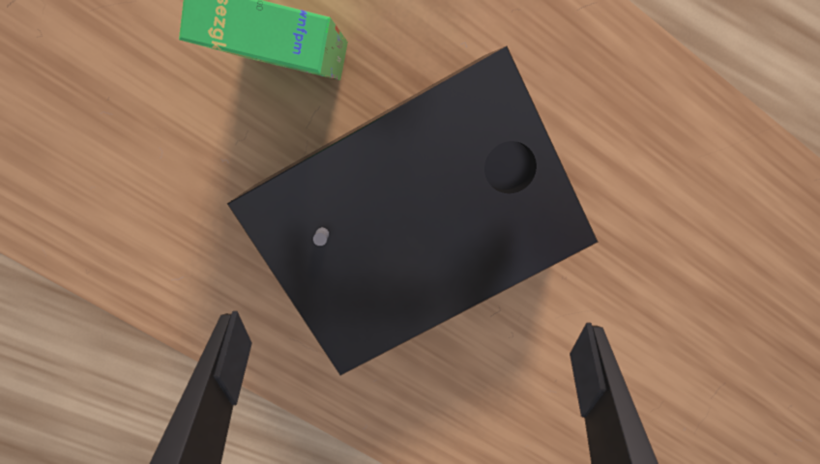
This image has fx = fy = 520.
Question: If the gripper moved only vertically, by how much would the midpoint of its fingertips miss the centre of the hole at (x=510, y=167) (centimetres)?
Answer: 5.1

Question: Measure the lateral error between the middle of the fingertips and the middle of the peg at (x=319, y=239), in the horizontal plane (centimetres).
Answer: 3.2

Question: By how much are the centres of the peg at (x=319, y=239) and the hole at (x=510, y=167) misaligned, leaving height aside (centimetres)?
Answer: 6.6

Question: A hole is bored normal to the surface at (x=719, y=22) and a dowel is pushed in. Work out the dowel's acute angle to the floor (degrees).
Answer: 90

